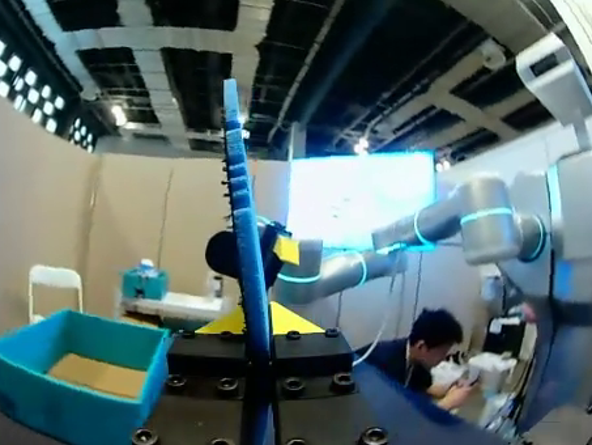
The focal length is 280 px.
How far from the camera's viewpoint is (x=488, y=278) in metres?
2.469

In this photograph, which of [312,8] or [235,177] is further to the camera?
[312,8]

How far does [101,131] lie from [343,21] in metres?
7.096

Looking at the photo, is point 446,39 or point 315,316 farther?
point 446,39

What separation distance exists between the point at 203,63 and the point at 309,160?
4.489m

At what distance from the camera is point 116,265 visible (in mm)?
2137

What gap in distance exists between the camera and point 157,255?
7.181 ft

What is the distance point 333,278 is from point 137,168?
7.773 ft

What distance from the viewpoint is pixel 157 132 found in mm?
6477

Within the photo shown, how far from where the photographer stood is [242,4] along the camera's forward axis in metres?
3.299

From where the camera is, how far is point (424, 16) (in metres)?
3.465

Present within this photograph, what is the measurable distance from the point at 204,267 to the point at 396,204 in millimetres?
1578

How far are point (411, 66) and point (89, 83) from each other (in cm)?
732.0

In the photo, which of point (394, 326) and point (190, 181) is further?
point (190, 181)

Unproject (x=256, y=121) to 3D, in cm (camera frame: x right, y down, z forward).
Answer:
(-96.5, -255.8, 662.3)

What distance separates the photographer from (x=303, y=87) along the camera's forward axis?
18.087ft

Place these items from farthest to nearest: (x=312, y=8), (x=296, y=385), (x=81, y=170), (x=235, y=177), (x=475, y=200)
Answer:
(x=312, y=8) → (x=81, y=170) → (x=475, y=200) → (x=235, y=177) → (x=296, y=385)

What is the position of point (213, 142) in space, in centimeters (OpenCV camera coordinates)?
(-219.0, -214.6, 695.8)

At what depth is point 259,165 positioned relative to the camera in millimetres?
2323

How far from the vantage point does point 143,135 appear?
6690 mm

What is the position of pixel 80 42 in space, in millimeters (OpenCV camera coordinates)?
(-4206, -3514, 3330)

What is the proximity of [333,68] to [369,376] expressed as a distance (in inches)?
218.15

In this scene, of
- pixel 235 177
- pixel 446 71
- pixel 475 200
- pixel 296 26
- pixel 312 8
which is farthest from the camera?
pixel 446 71
